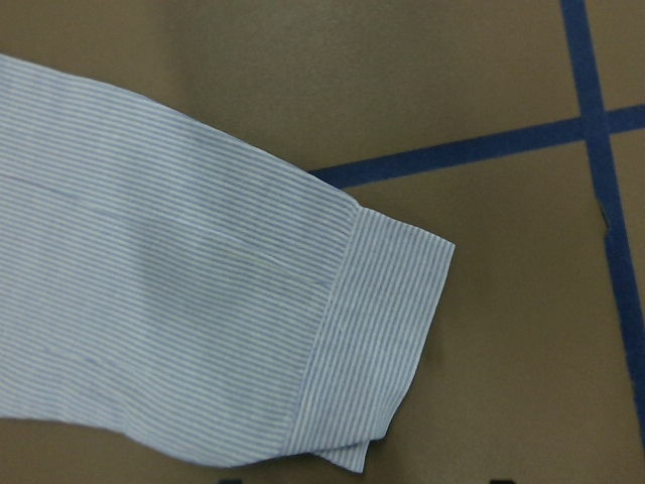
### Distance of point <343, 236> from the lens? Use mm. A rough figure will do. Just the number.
194

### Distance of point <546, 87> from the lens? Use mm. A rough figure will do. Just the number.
196

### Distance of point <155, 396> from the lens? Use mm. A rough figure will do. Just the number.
196

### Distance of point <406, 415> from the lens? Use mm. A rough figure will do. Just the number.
201

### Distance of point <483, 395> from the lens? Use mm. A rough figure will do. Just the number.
199

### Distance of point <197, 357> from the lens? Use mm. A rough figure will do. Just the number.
197

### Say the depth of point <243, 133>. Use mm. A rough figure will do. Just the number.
203

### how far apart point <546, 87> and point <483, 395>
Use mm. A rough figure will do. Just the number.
133

